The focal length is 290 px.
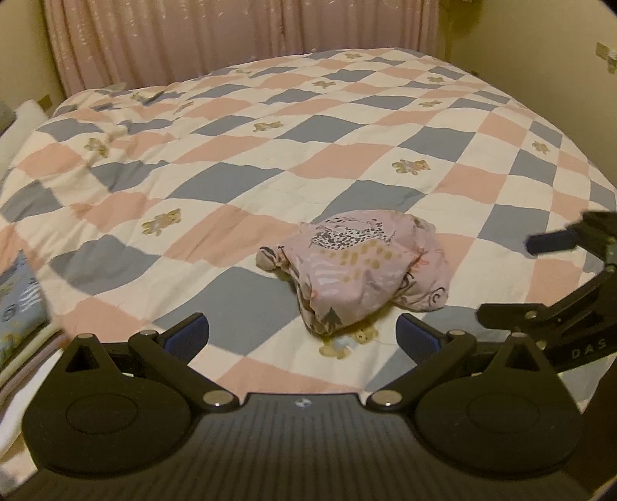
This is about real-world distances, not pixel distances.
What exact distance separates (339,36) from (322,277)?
73.04 inches

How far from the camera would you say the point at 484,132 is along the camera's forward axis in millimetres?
574

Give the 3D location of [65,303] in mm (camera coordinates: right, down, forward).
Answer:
(-365, 89, 319)

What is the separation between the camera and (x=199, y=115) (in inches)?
28.91

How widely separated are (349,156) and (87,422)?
1.888 feet

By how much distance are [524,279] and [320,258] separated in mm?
324

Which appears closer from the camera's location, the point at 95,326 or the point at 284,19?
the point at 95,326

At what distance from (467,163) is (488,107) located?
32.5 centimetres

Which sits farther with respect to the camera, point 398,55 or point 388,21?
point 388,21

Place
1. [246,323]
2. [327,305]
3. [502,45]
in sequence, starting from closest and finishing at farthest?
[327,305]
[246,323]
[502,45]

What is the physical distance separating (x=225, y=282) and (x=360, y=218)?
20.2 cm

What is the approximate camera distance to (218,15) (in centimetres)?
121.2

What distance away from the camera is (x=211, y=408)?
0.185 ft

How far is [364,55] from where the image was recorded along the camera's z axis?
104.7cm

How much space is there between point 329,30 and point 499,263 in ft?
5.86

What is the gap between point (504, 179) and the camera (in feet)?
1.62

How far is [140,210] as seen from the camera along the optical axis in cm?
47.8

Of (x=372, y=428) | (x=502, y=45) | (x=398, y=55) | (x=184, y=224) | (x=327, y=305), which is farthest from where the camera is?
(x=502, y=45)

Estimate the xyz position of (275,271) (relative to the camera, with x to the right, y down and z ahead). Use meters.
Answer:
(-0.036, 0.034, 0.382)

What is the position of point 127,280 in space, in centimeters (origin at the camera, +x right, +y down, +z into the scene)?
(-26.7, 5.3, 37.6)

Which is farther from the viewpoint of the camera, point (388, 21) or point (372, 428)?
point (388, 21)

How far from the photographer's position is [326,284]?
0.949 feet

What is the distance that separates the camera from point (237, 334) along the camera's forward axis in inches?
12.22
